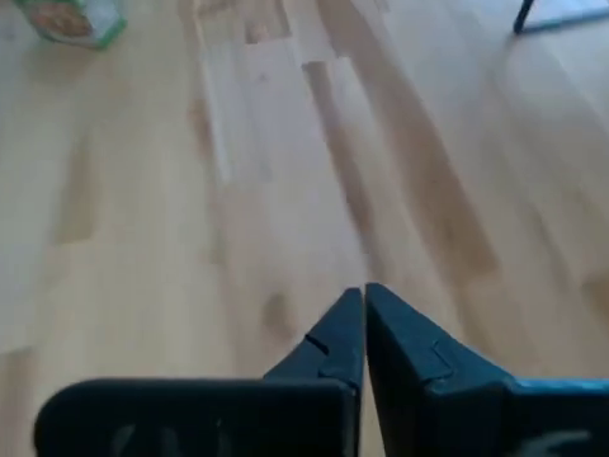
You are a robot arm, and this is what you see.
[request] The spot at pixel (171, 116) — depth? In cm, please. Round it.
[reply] 35
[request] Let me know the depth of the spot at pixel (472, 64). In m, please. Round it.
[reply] 0.36
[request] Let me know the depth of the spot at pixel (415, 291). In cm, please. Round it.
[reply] 27
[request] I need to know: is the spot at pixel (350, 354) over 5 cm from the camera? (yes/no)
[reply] Yes.
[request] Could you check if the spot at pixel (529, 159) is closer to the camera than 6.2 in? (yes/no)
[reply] No.
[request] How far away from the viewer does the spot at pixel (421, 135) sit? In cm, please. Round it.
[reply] 33
